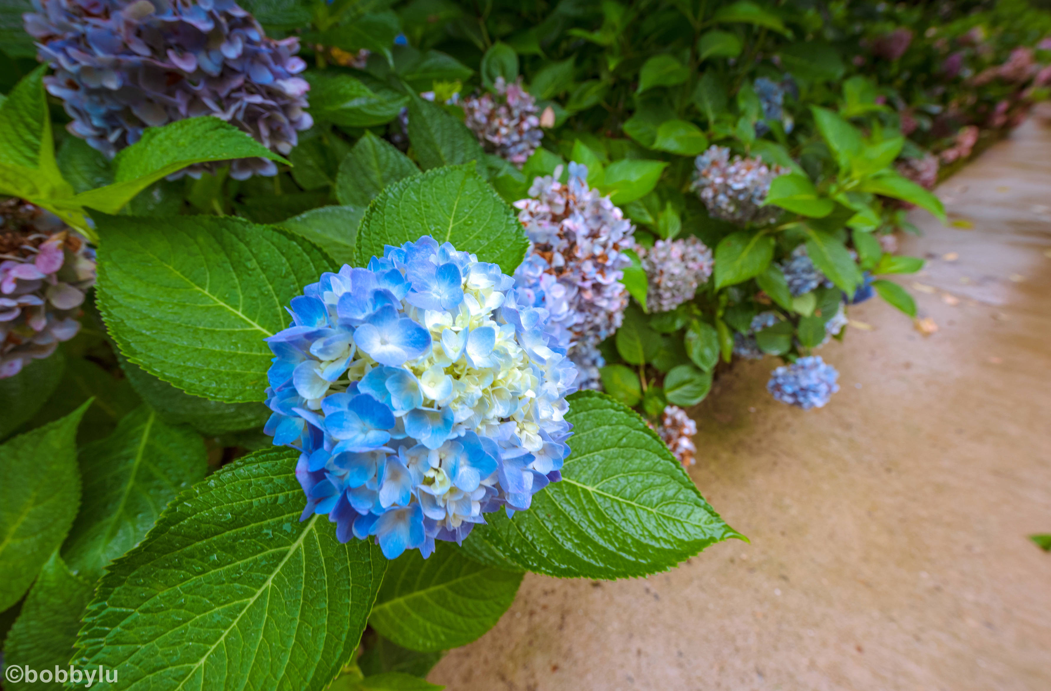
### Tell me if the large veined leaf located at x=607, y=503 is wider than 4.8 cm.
Yes

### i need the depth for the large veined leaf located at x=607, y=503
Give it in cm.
Depth: 27.4 cm.

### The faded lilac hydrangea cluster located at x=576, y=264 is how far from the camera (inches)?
Maybe 14.7 in.

